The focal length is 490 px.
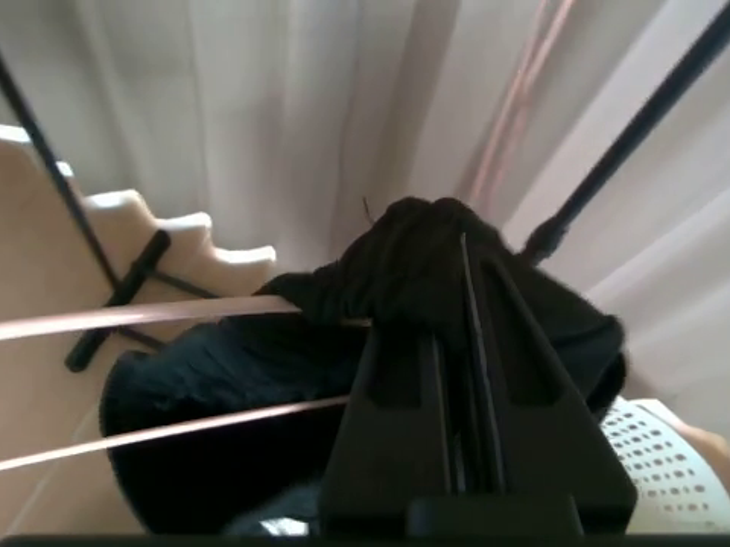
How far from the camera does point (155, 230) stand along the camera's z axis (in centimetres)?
140.7

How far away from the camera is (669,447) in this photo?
1.055 metres

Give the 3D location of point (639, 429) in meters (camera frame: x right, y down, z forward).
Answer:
(0.640, 0.363, 1.070)

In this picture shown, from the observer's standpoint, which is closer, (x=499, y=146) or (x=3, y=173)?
(x=499, y=146)

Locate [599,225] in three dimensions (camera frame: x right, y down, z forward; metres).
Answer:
(0.409, -0.083, 0.809)

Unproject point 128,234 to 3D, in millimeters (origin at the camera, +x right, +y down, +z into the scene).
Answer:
(-644, -107, 1390)

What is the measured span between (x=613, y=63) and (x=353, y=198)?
576 mm

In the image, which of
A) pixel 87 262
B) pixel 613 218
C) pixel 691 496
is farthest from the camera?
pixel 87 262

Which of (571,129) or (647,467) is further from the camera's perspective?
(647,467)

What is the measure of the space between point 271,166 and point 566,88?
23.57 inches

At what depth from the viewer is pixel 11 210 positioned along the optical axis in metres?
1.373

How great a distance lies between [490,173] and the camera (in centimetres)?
80.7

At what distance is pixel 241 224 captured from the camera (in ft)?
4.144

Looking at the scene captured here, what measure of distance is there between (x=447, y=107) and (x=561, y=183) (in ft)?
0.702

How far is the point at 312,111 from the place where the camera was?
0.836 metres

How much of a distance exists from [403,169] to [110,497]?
3.037ft

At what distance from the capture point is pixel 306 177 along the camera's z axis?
100.0 cm

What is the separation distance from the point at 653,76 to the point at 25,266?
4.717 ft

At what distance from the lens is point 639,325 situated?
100.8cm

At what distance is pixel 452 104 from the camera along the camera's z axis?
0.714 metres

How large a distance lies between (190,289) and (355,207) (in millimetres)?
557

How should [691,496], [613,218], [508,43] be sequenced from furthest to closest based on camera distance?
[691,496]
[613,218]
[508,43]

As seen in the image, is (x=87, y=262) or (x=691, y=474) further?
(x=87, y=262)
